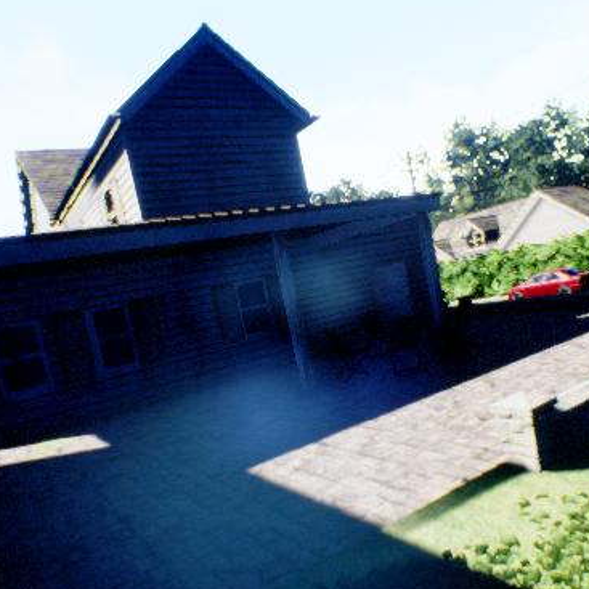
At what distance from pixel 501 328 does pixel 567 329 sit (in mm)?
2210

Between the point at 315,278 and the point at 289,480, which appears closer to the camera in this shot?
the point at 289,480

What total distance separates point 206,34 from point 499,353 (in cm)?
1105

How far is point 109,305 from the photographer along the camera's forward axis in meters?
12.5

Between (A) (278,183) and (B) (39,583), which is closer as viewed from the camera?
(B) (39,583)

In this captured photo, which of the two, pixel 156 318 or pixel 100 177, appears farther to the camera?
pixel 100 177

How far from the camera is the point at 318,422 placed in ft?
24.5

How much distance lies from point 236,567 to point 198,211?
11.4 metres

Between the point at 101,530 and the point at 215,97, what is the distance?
1246 centimetres

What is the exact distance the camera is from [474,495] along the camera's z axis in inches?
174

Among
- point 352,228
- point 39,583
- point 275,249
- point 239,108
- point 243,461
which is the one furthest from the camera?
point 239,108

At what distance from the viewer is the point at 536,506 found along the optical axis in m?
4.03

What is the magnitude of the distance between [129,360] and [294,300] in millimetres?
5533

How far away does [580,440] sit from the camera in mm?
5146

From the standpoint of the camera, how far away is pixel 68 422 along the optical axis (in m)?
11.8

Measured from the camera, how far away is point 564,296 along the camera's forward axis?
48.1ft

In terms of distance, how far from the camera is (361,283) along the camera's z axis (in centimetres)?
1679

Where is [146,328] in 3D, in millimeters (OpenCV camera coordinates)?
(-3720, 870, 12961)

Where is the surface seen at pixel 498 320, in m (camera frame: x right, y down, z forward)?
(5.85, 0.76, 14.68)

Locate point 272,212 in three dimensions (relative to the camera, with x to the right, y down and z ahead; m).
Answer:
(-0.40, -1.43, 9.30)

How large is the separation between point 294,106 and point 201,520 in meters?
13.1

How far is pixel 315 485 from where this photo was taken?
5070mm

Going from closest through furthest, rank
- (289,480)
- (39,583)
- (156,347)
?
(39,583)
(289,480)
(156,347)
